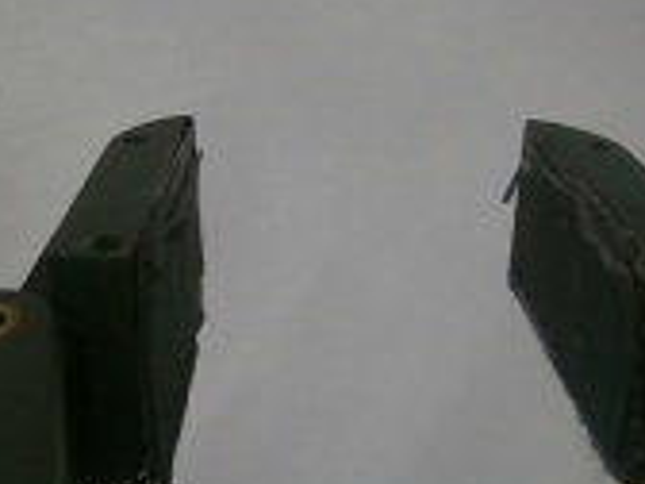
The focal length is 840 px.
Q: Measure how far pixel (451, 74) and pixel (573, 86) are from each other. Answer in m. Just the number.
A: 0.038
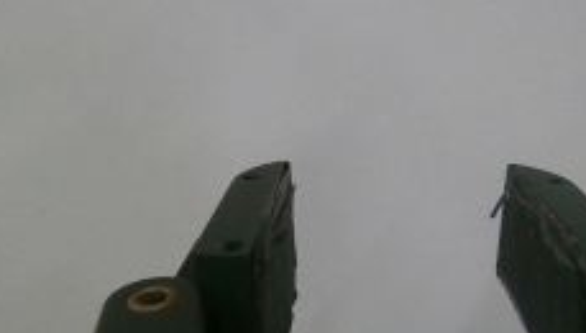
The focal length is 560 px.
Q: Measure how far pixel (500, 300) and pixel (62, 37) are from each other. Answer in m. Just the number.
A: 0.170
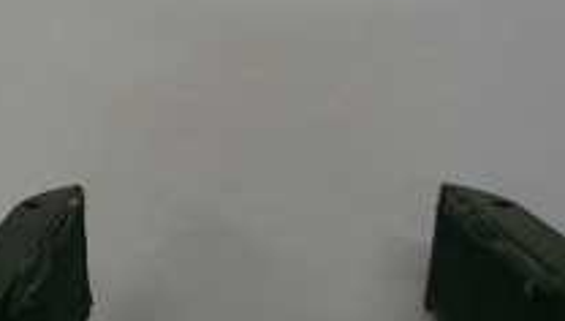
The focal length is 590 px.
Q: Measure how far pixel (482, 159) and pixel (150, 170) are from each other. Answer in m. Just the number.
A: 0.069
